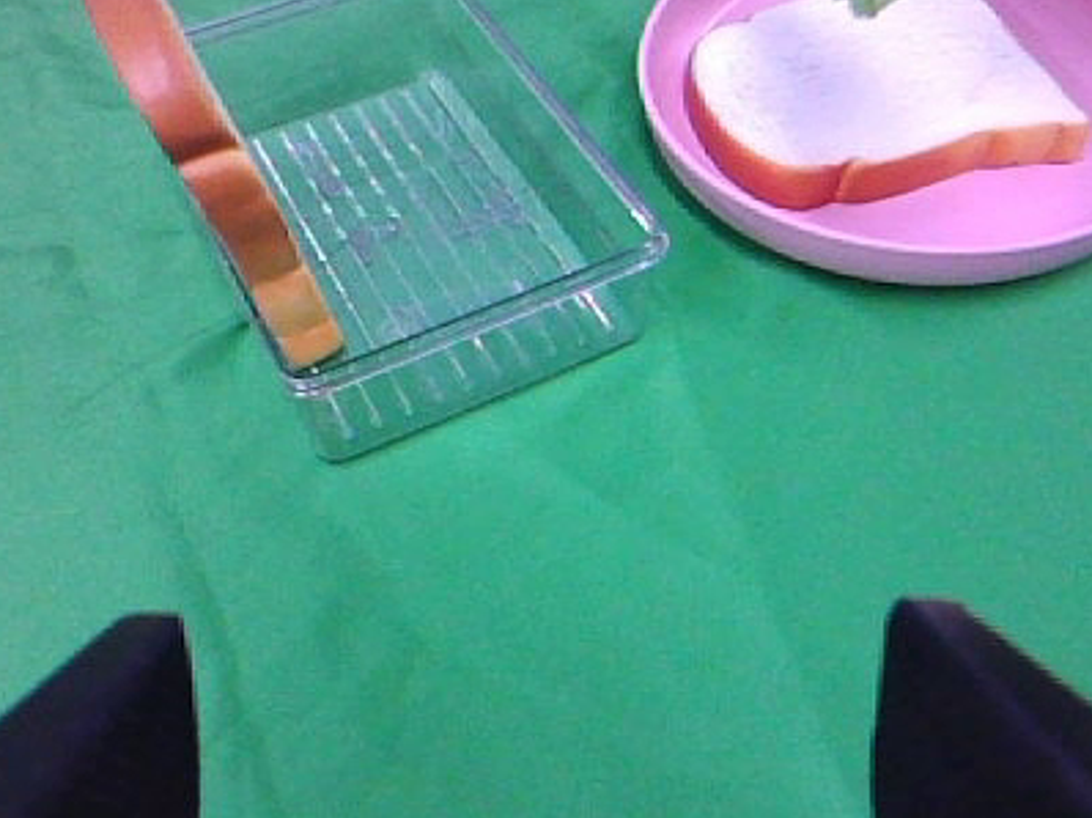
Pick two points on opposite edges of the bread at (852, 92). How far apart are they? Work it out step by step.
Physical size ≈ 13.3 cm
Endpoints: (696, 124), (1030, 57)
Apparent size = √((1030 - 696)² + (124 - 57)²) = 341 px
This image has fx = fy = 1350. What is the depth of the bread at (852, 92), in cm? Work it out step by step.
Distance from the camera = focal length · physical size / apparent size = 1350 · 13.3 / 341 = 52.7 cm
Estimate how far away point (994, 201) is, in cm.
50.5
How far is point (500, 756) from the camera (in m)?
0.376
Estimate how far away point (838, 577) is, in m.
0.409
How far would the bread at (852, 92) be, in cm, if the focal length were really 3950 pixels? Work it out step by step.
Distance from the camera = focal length · physical size / apparent size = 3950 · 13.3 / 341 = 154.1 cm
